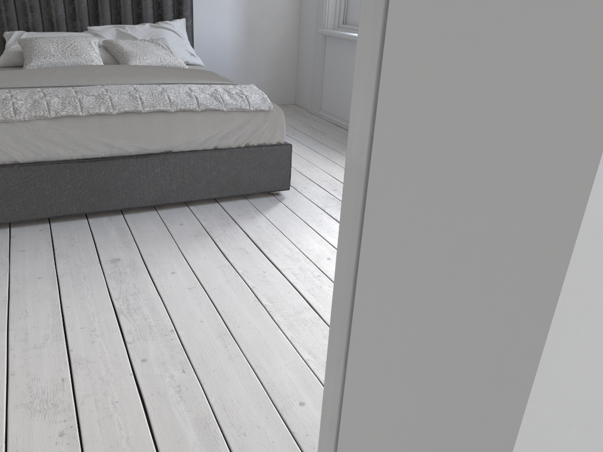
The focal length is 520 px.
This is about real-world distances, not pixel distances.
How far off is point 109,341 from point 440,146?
1618 millimetres

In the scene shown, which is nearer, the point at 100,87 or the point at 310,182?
the point at 100,87

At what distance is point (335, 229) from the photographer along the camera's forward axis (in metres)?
2.73

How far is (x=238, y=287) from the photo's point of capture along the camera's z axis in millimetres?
2135

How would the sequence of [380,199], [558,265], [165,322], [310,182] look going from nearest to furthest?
[558,265] → [380,199] → [165,322] → [310,182]

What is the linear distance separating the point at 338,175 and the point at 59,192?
175 cm

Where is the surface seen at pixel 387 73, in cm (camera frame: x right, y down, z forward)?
(8, -13, 47)

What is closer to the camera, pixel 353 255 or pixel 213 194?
pixel 353 255

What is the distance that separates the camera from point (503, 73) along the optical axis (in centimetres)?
35

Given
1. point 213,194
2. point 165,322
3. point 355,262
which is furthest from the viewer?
point 213,194

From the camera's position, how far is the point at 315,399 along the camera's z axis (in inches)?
62.0

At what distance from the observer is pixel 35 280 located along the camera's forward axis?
2099 mm

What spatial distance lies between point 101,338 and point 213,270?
59cm

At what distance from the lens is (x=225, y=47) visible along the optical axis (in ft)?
16.9

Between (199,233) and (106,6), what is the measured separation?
2549mm

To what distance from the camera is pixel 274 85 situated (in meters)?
5.54

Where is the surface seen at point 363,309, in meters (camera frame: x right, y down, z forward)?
(0.07, 0.09, 0.56)

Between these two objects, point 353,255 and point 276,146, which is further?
point 276,146

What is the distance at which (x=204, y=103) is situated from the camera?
8.93ft

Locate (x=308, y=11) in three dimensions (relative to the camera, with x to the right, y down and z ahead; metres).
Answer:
(0.07, -2.12, 5.20)

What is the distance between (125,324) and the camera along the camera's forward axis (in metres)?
1.86

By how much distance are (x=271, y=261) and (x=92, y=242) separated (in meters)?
0.85

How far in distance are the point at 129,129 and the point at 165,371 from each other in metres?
1.36
